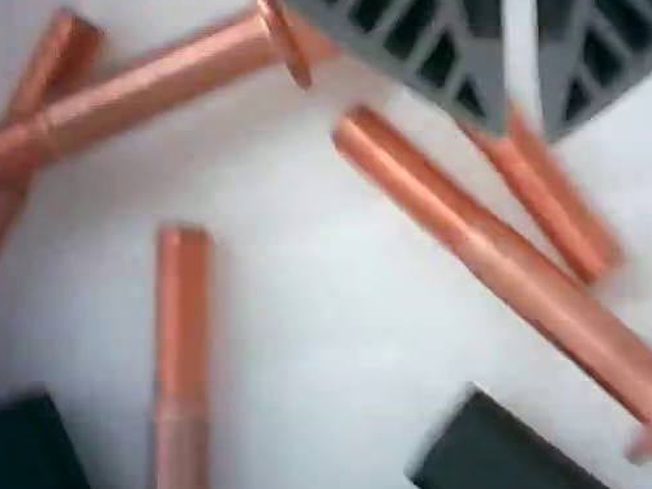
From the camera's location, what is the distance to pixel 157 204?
21.2cm

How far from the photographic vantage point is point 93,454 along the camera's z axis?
0.21 metres

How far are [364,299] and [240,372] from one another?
51 mm

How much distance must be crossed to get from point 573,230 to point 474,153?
4.2cm

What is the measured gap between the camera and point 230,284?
0.686 ft

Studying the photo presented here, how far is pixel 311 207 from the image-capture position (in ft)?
0.68

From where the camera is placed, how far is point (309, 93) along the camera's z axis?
20.8 centimetres

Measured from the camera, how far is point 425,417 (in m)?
0.20

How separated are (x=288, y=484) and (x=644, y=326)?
0.13 meters

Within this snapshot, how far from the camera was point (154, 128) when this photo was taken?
0.697ft

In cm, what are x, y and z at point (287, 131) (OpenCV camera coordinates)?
(-1.4, -4.0, 21.0)

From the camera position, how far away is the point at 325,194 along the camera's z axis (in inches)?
8.20

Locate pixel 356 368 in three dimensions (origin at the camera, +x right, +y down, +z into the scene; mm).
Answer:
(11, 43, 205)

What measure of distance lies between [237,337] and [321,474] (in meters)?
0.06
